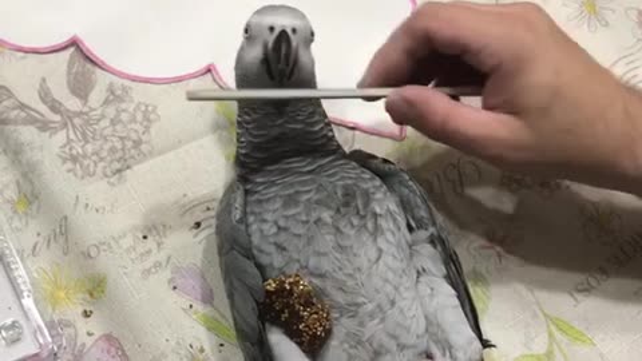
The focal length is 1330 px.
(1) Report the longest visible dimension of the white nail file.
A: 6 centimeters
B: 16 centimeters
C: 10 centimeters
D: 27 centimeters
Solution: B: 16 centimeters
